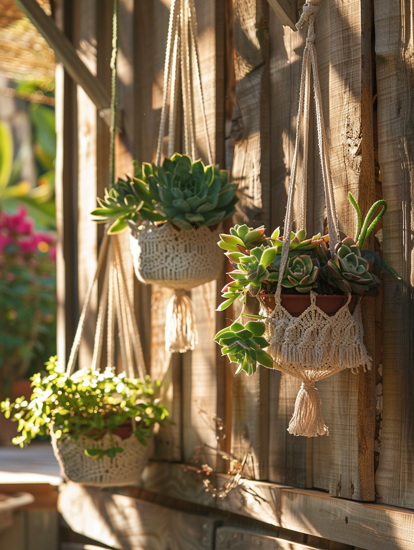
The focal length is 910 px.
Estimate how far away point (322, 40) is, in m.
1.508
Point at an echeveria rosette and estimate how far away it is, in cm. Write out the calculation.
Pixel: (170, 196)
Edge pixels: (99, 202), (236, 188)
Size in pixels = sqrt((236 - 99)**2 + (202 - 188)**2) = 138 px
Actual size ~ 23.4 cm
Distance = focal length * actual size / size in pixels = 910 * 23.4 / 138 = 154.3 cm
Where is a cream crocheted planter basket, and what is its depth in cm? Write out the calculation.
Pixel: (315, 355)
Edge pixels: (303, 435), (315, 294)
Size in pixels = sqrt((315 - 303)**2 + (435 - 294)**2) = 142 px
Actual size ~ 20.4 cm
Distance = focal length * actual size / size in pixels = 910 * 20.4 / 142 = 130.7 cm
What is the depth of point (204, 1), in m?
1.753
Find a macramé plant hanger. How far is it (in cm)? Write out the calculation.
Pixel: (130, 353)
Edge pixels: (103, 485), (116, 0)
Size in pixels = sqrt((116 - 103)**2 + (485 - 0)**2) = 485 px
Actual size ~ 94.8 cm
Distance = focal length * actual size / size in pixels = 910 * 94.8 / 485 = 177.9 cm
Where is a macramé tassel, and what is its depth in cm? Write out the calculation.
Pixel: (180, 324)
Edge pixels: (180, 289), (181, 352)
Size in pixels = sqrt((181 - 180)**2 + (352 - 289)**2) = 63 px
Actual size ~ 11.0 cm
Distance = focal length * actual size / size in pixels = 910 * 11.0 / 63 = 158.9 cm
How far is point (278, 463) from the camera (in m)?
1.580
